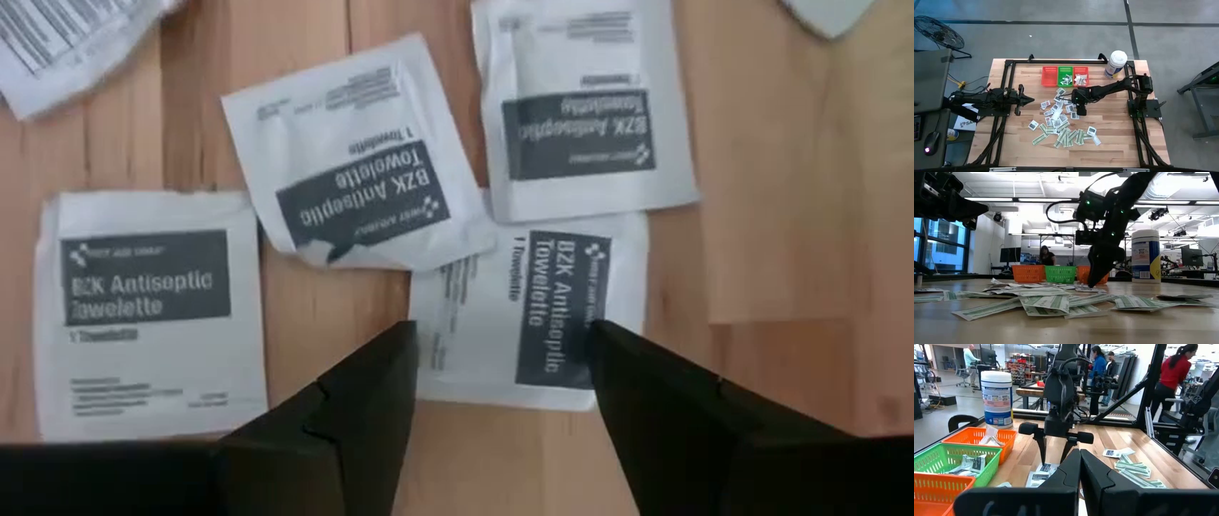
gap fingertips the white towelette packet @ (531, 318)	0.008 m
